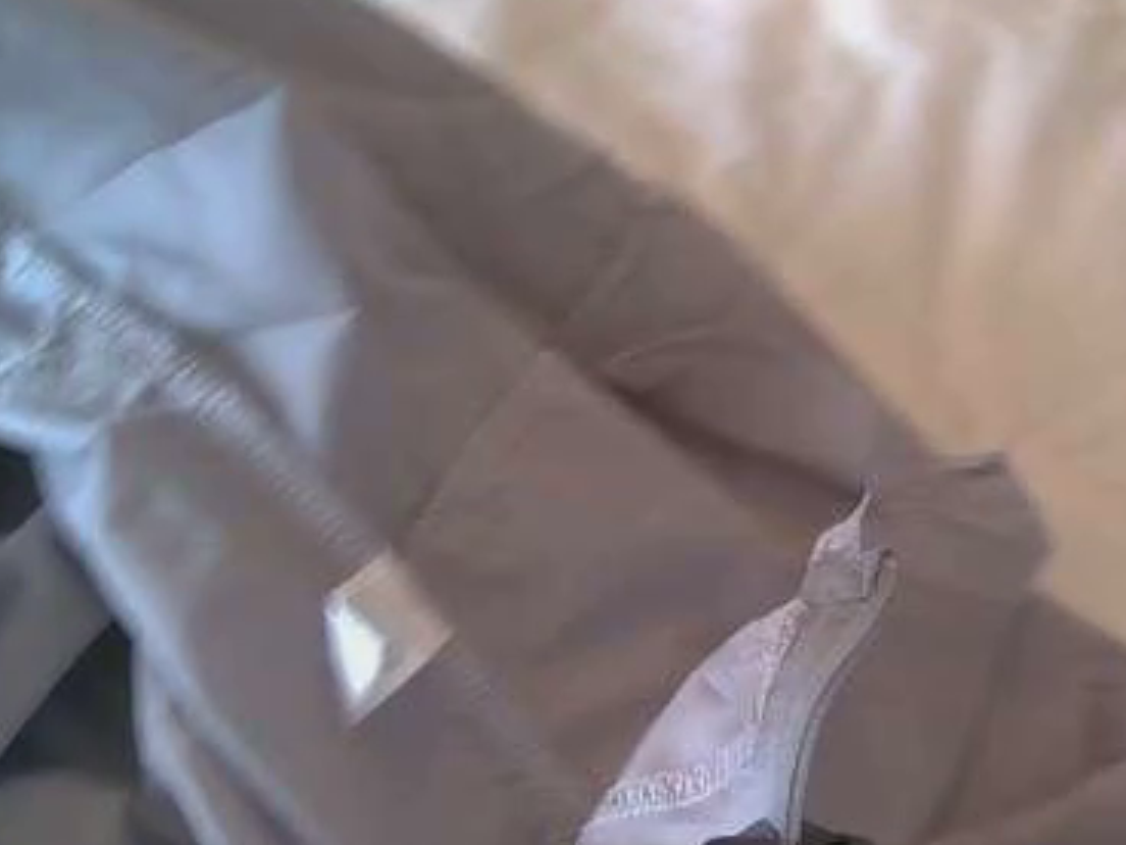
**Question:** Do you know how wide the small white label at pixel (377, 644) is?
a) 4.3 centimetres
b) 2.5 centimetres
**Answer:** b)

